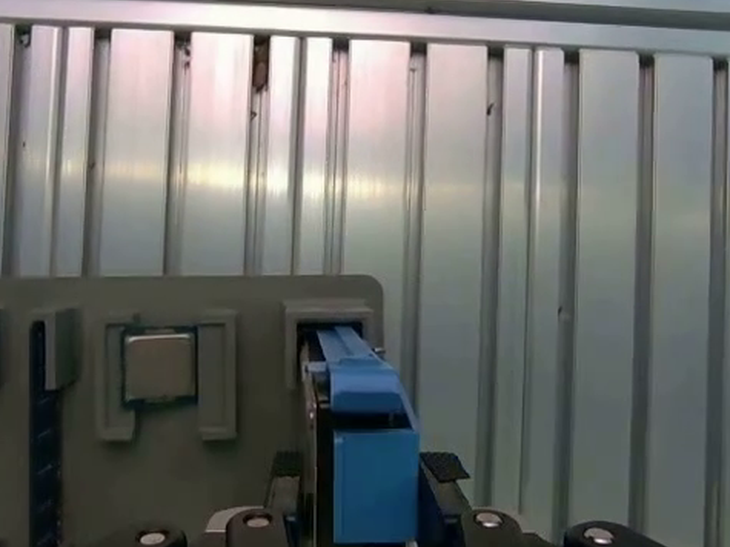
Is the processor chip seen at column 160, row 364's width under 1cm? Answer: no
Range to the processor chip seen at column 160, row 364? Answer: It's about 0.283m away.
